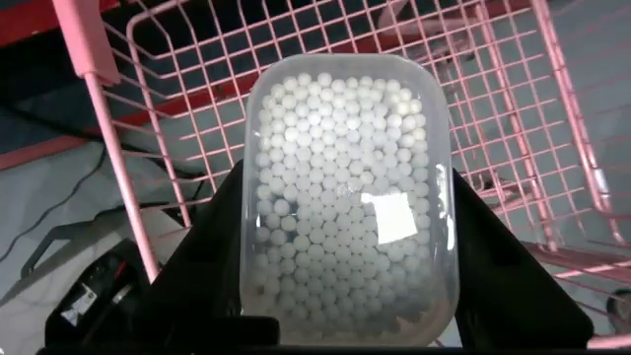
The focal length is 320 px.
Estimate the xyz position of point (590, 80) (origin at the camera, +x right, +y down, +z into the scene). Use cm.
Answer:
(81.2, -29.5, 93.7)

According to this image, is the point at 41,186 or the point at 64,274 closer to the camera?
the point at 64,274

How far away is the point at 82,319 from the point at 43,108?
56.1cm

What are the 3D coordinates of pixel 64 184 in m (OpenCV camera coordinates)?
(-0.767, 0.015, 0.979)

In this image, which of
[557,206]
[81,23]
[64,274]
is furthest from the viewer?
[557,206]

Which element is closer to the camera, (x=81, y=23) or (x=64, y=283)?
(x=81, y=23)

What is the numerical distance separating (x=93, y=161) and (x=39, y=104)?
0.197 metres

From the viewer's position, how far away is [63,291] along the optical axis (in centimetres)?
72.6

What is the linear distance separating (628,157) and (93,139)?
1.544 m

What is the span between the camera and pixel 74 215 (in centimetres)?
99.1

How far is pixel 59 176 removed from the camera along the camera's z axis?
38.39 inches

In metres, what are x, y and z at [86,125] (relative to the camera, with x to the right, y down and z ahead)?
(-0.615, -0.147, 0.859)

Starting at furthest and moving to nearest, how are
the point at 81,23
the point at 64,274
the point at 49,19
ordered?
the point at 64,274 > the point at 49,19 > the point at 81,23

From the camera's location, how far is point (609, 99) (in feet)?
3.105

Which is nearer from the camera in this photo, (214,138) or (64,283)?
(64,283)

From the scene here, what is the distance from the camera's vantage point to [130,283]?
0.749 m

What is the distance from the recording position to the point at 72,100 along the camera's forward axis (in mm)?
849

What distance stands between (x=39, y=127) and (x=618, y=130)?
165.5 cm

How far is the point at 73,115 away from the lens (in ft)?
2.806

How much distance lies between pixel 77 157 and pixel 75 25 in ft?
3.133

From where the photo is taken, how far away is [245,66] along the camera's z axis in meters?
0.773

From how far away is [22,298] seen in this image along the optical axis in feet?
2.375

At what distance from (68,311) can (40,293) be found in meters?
0.076
